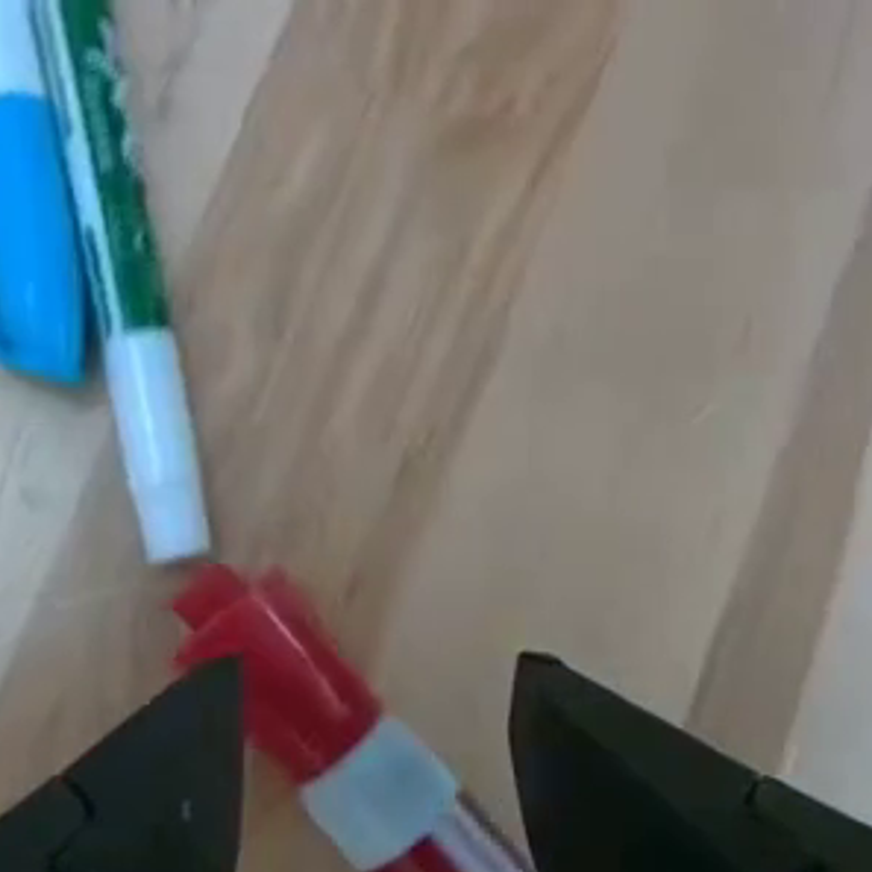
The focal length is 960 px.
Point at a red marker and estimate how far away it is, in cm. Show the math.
Location: (386, 803)
Endpoints: (345, 856), (445, 770)
Apparent size = sqrt((445 - 345)^2 + (856 - 770)^2) = 132 px
Actual size ≈ 1.7 cm
Distance = focal length * actual size / apparent size = 960 * 1.7 / 132 = 12.4 cm
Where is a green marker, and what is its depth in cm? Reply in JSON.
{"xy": [130, 339], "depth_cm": 12.6}
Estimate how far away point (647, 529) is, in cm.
13.9
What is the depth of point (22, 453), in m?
0.134
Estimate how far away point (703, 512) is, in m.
0.139
